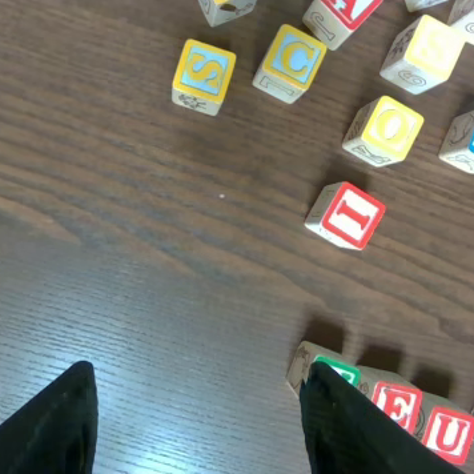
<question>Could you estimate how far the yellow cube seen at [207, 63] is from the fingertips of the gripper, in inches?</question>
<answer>7.7 in</answer>
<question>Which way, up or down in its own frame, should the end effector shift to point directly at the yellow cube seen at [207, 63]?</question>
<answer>up</answer>
